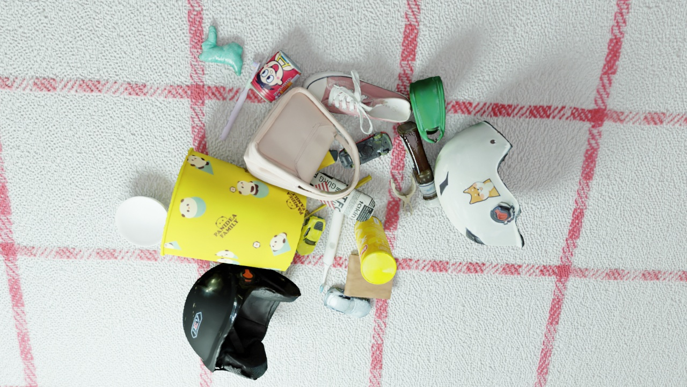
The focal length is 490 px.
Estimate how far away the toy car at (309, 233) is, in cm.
114.5
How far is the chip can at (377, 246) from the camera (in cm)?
106.6
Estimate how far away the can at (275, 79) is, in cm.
101.9
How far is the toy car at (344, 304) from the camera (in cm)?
120.9
